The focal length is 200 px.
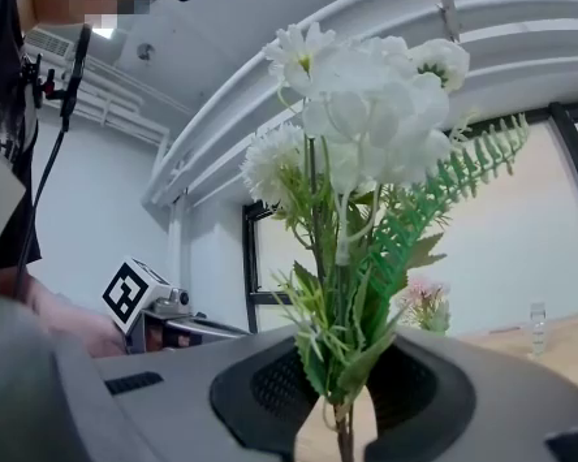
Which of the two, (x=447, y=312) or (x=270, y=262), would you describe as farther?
(x=270, y=262)

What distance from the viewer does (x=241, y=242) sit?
6.157 ft

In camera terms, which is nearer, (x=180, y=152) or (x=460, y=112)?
(x=460, y=112)

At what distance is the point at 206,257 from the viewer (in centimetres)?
189.5

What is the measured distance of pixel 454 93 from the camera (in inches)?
22.91

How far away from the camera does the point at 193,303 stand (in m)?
2.041

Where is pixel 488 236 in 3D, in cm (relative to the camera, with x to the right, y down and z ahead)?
(100.6, 3.1, 67.5)

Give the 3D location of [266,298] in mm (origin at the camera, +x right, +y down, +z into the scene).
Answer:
(-208, 576, 1680)

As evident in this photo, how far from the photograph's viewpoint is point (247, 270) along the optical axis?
183.0cm

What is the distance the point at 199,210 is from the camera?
2.138 m

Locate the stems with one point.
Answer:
(341, 424)

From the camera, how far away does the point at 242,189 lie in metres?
1.736

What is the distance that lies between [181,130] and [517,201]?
3.160 metres

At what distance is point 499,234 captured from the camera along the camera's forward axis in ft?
2.088

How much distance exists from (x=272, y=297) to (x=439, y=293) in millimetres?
1399

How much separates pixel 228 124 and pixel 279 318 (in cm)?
146.9

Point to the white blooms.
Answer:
(359, 120)

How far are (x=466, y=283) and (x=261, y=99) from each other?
150.9cm

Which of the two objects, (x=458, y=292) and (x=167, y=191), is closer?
(x=458, y=292)
